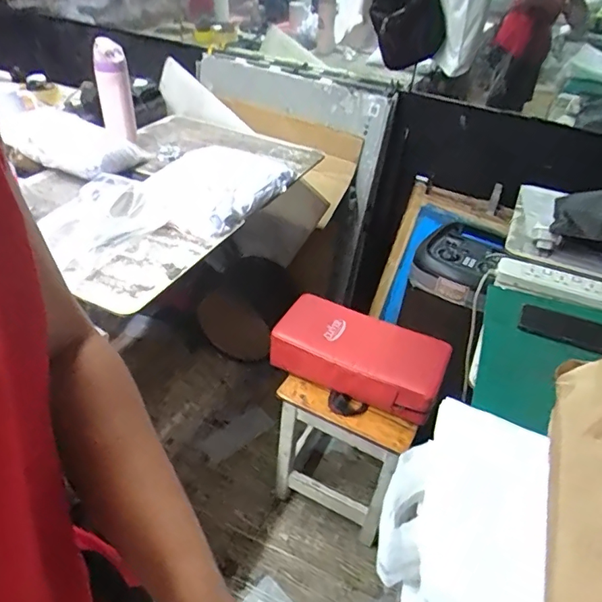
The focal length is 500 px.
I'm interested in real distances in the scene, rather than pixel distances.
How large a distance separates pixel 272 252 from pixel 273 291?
0.150m

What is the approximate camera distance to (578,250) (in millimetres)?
1139

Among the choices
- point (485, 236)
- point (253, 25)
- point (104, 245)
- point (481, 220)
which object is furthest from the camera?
point (253, 25)

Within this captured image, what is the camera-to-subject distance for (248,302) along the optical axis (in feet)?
5.709

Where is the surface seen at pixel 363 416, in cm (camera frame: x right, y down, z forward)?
(14.1, 26.2, 112.4)

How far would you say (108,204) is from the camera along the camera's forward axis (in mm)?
1040

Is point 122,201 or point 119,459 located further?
point 122,201

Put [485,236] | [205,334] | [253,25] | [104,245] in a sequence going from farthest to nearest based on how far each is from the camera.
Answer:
[253,25]
[205,334]
[485,236]
[104,245]

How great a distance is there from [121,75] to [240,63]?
0.656 meters

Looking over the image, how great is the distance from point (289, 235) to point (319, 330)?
472mm

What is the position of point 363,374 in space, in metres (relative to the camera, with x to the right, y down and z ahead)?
(0.140, 0.166, 1.117)

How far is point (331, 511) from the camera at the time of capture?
1394mm

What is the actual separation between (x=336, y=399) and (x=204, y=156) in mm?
679

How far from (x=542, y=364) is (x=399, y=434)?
359 millimetres

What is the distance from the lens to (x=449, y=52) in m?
1.467

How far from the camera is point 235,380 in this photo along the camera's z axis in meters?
1.764

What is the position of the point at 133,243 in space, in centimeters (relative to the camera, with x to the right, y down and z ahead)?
(-34.5, -11.7, 102.2)

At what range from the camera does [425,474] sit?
65.4 centimetres

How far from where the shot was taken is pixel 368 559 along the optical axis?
4.309ft

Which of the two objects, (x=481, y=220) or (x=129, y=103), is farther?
(x=481, y=220)

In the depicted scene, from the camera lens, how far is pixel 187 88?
157.6cm

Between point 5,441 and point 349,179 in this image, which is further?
point 349,179

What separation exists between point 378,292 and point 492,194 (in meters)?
0.620
